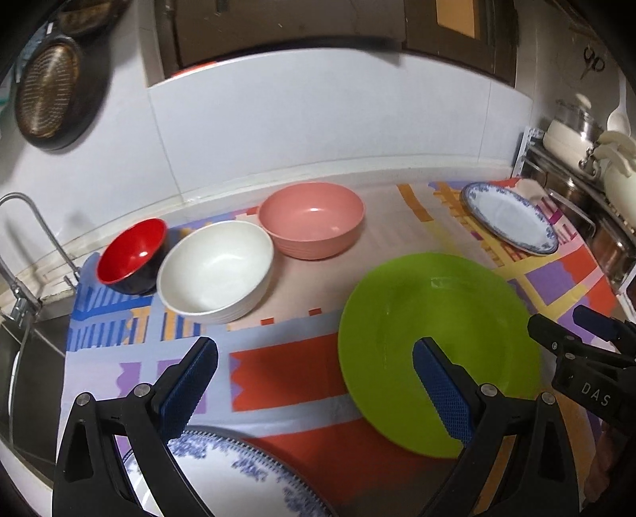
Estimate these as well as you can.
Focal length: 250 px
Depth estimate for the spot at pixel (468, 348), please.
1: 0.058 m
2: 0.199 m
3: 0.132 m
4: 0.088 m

2

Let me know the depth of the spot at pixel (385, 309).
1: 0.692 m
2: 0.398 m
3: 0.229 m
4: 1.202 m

3

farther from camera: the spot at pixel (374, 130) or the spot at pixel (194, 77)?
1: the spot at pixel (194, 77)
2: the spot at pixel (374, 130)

2

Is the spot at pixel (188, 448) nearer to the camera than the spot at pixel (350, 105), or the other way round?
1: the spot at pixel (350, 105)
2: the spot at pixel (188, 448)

2

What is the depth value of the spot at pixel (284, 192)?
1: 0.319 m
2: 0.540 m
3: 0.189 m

1

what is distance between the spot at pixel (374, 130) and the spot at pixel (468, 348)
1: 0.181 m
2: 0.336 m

2

